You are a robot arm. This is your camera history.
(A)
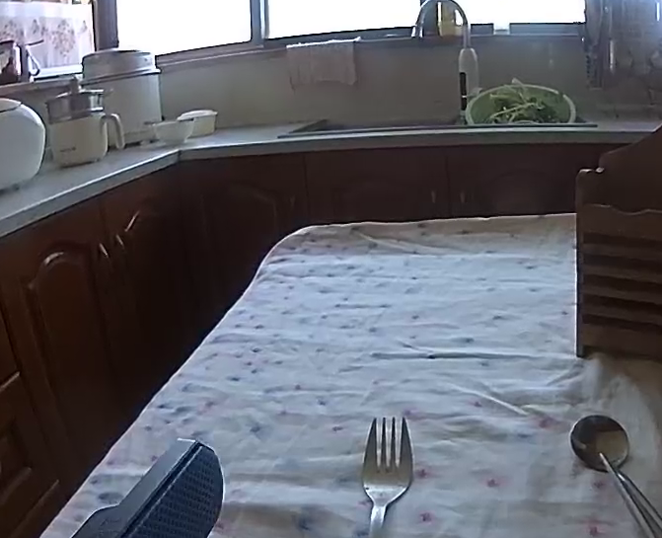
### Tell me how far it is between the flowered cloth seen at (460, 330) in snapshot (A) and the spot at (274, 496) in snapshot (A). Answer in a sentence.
My estimate is 0.23 meters.

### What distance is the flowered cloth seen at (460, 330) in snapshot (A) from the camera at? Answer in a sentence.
The flowered cloth seen at (460, 330) in snapshot (A) sits about 0.49 meters away.

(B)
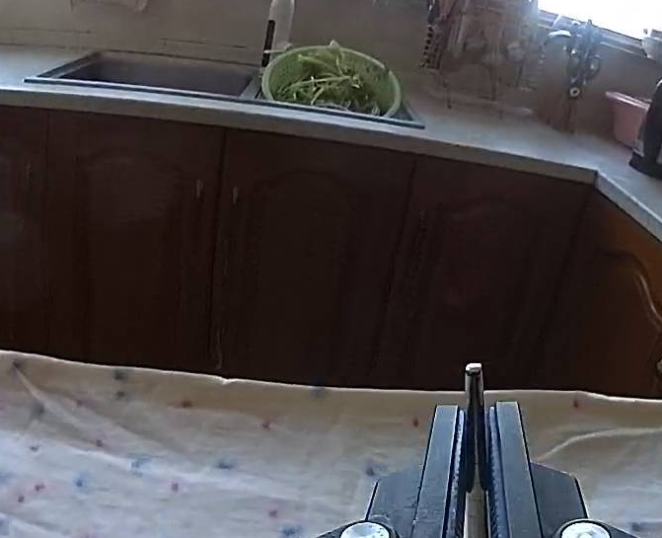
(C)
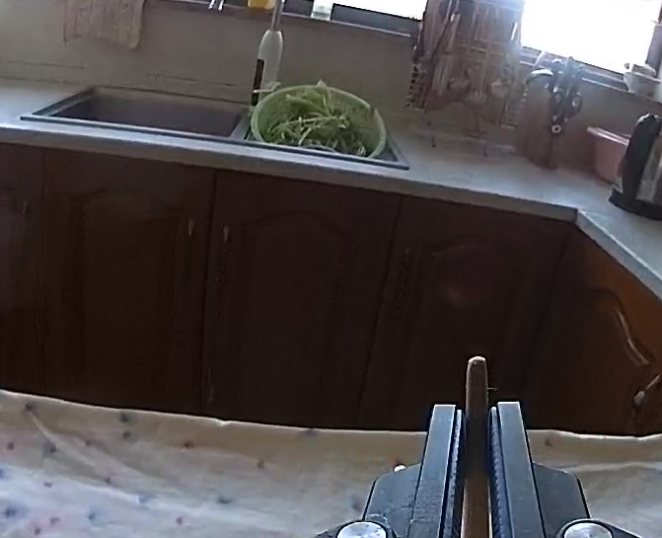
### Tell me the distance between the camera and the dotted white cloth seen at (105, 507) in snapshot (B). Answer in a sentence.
The camera is 0.33 meters from the dotted white cloth seen at (105, 507) in snapshot (B).

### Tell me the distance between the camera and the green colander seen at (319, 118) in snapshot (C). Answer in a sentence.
I'd estimate 1.33 meters.

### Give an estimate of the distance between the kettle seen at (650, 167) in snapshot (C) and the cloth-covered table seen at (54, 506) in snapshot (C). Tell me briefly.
~1.26 meters

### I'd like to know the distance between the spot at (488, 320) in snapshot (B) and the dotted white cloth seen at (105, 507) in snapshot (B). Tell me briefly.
About 1.03 meters.

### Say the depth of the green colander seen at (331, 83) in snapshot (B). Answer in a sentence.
That's 1.27 meters.

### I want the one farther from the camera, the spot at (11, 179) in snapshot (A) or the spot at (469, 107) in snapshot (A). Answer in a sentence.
The spot at (469, 107) in snapshot (A) is the farther one.

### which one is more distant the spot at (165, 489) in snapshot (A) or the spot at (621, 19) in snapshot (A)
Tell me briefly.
The spot at (621, 19) in snapshot (A).

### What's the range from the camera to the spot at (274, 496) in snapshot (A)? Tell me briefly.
Around 0.32 meters.

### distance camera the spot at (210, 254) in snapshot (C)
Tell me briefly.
About 1.17 meters.

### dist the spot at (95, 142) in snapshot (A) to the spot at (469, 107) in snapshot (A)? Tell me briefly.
roughly 1.02 meters

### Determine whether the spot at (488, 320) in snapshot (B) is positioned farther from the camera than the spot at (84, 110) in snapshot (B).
yes

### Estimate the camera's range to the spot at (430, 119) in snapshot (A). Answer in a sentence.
The spot at (430, 119) in snapshot (A) sits about 1.87 meters away.

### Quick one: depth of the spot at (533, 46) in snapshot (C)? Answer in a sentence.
I'd estimate 1.68 meters.

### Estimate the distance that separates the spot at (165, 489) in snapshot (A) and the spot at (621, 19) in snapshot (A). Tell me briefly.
1.82 meters or so.

